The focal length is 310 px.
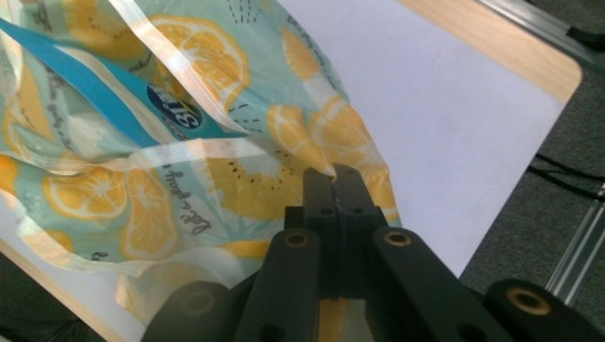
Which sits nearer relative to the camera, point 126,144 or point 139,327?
point 126,144

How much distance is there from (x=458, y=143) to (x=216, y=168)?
1.042 ft

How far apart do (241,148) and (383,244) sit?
2.56 inches

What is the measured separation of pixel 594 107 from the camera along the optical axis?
102.2 cm

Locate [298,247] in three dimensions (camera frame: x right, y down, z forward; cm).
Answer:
(-0.1, 1.7, 6.8)

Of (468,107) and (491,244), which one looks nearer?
(468,107)

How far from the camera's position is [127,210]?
12.7 centimetres

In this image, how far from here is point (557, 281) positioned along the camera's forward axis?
0.96 m

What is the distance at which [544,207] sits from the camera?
997 millimetres

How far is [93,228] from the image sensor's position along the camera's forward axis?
0.417 feet

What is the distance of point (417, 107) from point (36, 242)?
1.150ft

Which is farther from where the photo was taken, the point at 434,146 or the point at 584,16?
the point at 584,16

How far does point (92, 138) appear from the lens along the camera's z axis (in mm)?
117

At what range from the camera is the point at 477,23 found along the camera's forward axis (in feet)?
1.24

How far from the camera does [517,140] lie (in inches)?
13.74

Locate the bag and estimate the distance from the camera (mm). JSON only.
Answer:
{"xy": [177, 128], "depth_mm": 131}

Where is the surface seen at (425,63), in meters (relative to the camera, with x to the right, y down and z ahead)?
(0.146, -0.127, 0.364)

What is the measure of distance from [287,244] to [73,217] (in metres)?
0.11
